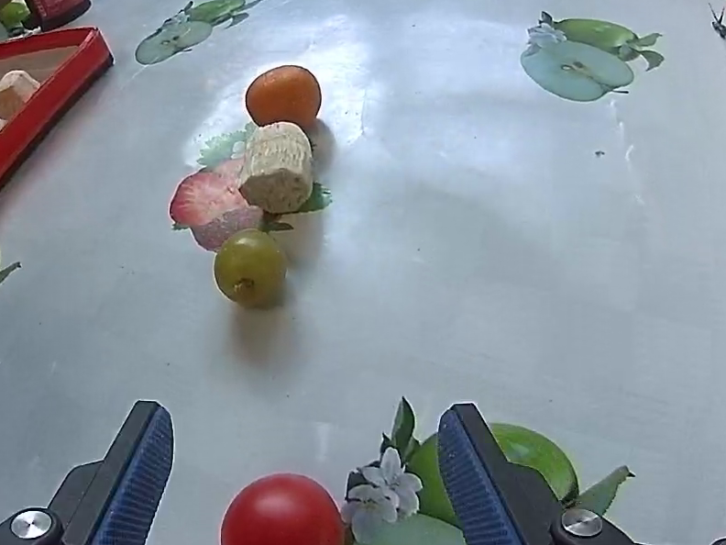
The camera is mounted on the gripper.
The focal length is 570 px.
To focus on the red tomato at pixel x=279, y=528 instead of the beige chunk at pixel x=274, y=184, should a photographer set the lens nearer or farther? nearer
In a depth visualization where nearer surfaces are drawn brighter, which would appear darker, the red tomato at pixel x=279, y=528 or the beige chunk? the beige chunk
